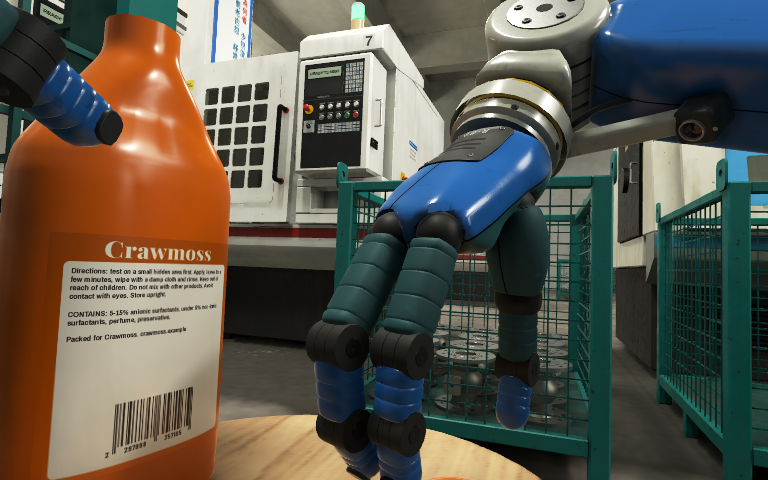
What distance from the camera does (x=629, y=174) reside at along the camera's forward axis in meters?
2.728

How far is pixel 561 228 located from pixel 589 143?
50.370ft

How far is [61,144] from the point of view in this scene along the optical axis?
0.182 m

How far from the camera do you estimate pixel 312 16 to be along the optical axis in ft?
40.208

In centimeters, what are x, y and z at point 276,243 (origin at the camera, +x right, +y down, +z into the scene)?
(-66.6, 2.2, 280.8)

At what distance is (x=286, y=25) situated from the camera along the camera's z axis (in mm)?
12777

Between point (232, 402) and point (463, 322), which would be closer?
point (232, 402)

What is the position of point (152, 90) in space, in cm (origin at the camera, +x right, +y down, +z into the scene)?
(-10.8, -7.0, 21.2)

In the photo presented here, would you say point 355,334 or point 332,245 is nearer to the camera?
point 355,334

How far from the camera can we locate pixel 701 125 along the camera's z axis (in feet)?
0.704

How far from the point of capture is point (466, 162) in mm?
192

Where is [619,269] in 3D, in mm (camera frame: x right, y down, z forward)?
(1862, 233, 3582)

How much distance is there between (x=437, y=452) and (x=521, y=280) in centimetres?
15.3

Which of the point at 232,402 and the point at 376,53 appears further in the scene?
the point at 376,53

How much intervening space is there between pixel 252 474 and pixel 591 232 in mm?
1171

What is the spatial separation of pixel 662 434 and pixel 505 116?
6.086ft

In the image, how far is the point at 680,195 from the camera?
2344 mm

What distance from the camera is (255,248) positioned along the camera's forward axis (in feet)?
9.473

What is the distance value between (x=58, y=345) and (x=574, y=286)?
210.9cm

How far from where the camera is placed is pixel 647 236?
249.3 cm

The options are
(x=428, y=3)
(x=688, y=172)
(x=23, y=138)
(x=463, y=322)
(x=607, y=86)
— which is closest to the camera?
(x=23, y=138)

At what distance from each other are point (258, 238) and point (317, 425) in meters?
2.803

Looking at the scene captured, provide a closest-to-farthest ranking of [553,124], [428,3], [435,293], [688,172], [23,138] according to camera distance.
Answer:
[435,293], [23,138], [553,124], [688,172], [428,3]
